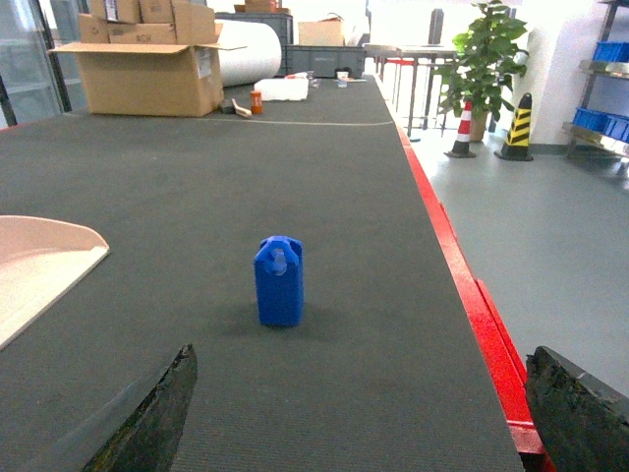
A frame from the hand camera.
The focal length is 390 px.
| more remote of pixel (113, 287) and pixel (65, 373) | pixel (113, 287) |
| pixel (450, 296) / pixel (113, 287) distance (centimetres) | 41.7 |
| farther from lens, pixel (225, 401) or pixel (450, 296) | pixel (450, 296) |
